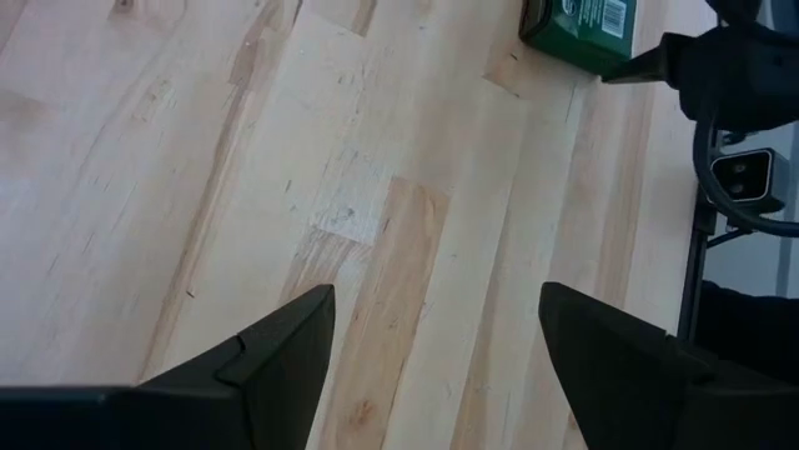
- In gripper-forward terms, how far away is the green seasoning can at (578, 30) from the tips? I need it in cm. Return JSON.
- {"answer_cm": 22.4}
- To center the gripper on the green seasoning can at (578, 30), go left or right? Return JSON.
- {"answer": "right"}
